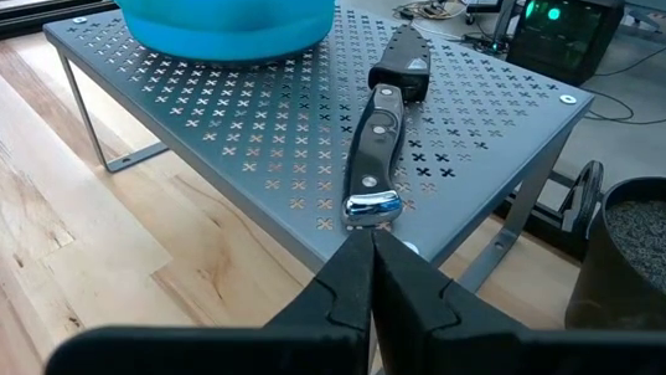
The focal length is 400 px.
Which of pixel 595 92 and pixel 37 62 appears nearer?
pixel 37 62

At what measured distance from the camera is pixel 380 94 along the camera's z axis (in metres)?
0.209

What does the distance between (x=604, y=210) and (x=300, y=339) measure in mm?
246

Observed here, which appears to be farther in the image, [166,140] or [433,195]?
[166,140]

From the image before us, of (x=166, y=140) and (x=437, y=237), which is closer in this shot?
(x=437, y=237)

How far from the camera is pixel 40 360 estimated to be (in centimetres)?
24.5

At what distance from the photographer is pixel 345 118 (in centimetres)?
21.8

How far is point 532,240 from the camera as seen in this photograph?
34.2cm

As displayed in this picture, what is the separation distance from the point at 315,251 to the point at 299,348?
0.116 metres

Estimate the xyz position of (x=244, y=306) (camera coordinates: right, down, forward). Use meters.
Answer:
(-0.062, 0.083, 0.282)

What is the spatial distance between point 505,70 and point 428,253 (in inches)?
7.17

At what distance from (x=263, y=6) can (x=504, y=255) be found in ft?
0.850

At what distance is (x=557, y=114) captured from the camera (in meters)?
0.229

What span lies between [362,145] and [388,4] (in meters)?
3.652

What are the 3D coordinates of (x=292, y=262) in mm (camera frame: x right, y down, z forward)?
(-32, 58, 313)

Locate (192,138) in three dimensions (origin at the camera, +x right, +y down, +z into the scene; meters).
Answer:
(-0.069, -0.024, 0.197)

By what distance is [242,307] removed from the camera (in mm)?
281

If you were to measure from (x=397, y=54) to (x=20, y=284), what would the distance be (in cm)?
30.6

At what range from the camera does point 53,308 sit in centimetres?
27.1

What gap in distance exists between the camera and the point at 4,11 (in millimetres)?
626

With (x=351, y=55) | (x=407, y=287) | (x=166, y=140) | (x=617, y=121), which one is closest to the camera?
(x=407, y=287)

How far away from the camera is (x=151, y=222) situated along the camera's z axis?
0.334m

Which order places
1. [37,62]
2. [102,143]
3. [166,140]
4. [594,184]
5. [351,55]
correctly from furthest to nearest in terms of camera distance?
[37,62] > [102,143] > [594,184] > [351,55] > [166,140]
